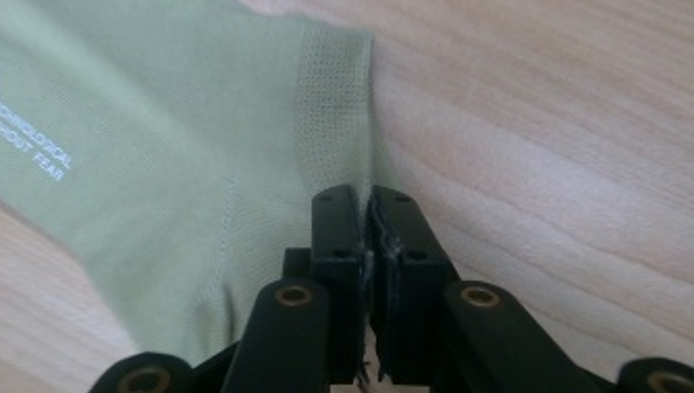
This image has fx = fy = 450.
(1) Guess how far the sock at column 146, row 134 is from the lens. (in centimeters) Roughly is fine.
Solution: About 10 cm.
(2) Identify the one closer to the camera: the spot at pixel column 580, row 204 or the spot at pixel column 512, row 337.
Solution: The spot at pixel column 512, row 337.
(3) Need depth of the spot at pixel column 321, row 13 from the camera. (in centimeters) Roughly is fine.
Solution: About 13 cm.
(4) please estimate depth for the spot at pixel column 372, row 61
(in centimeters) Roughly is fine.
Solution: About 13 cm.
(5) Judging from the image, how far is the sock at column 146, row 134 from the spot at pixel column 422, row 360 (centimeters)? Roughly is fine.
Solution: About 8 cm.
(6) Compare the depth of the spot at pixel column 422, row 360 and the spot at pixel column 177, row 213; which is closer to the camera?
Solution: The spot at pixel column 422, row 360.
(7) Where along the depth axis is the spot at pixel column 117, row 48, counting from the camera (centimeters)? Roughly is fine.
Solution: About 11 cm.
